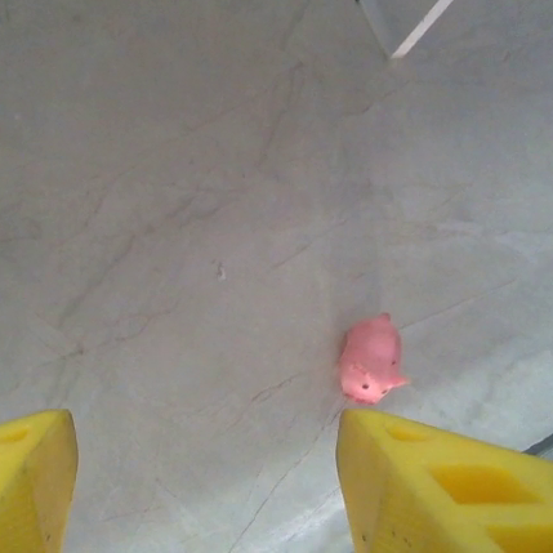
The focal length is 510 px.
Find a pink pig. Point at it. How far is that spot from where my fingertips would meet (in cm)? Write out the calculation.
Where the fingertips would meet: at (207, 436), depth ≈ 9.3 cm
Pink pig: at (371, 356), depth ≈ 27.2 cm
Ahead = object depth − fingertip depth = 27.2 − 9.3 = 17.9 cm
Right of the fingertips ≈ 9.0 cm
Down from the fingertips ≈ 2.5 cm
Distance = √(ahead² + right² + down²) = √(17.9² + 9.0² + 2.5²) = 20.2 cm
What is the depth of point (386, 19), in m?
0.37
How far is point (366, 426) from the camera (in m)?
0.08
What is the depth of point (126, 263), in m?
0.28
